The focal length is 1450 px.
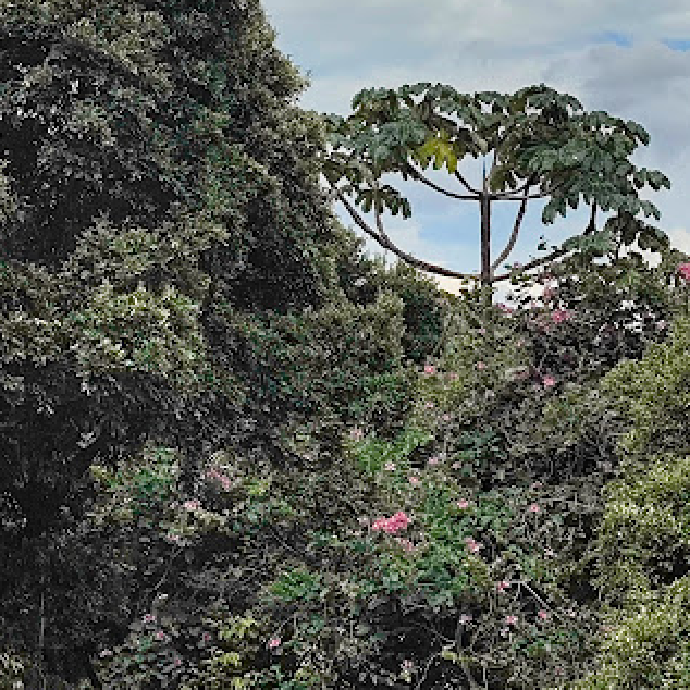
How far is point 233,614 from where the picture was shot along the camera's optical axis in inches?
354

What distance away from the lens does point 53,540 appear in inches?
352

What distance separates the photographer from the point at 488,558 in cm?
845

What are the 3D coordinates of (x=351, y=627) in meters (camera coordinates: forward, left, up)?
(8.23, -0.04, -1.57)

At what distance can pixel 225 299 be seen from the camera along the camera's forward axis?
9.24 metres

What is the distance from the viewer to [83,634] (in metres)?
9.34

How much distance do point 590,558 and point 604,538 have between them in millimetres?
658

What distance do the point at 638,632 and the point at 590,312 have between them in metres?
3.41

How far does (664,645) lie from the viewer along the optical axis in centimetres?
637

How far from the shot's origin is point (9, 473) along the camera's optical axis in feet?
27.6

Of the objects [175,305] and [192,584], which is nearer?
[175,305]

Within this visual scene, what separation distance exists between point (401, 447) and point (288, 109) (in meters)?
2.37

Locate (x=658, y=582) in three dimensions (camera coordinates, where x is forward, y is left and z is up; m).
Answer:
(7.13, -1.52, -1.15)

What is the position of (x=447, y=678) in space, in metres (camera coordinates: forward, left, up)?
(8.36, -0.58, -1.87)

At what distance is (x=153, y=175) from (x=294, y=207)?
1261 mm

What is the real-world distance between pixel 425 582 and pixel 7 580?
2531 millimetres

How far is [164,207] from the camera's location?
8.82 m

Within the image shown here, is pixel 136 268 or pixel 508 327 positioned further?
pixel 508 327

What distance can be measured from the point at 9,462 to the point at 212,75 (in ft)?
8.95

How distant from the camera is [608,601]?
771 centimetres

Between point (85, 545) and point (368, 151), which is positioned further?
point (368, 151)

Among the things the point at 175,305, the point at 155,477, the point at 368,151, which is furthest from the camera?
the point at 368,151

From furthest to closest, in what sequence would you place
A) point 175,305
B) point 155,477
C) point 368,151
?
point 368,151, point 155,477, point 175,305
